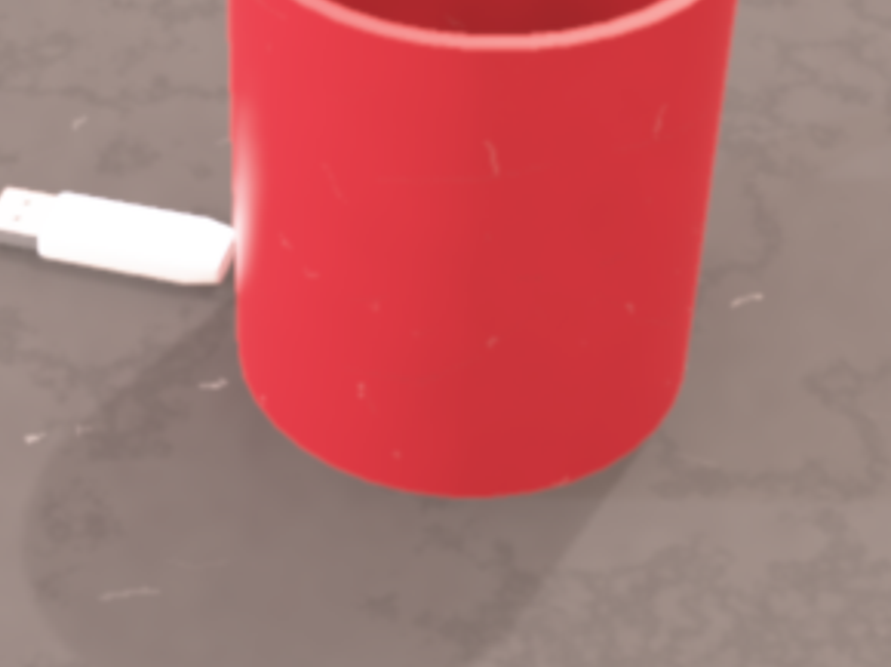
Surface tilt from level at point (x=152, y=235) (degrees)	2°
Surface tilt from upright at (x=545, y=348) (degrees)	0°
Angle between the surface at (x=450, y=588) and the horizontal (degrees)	0°
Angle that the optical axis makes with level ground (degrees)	41°
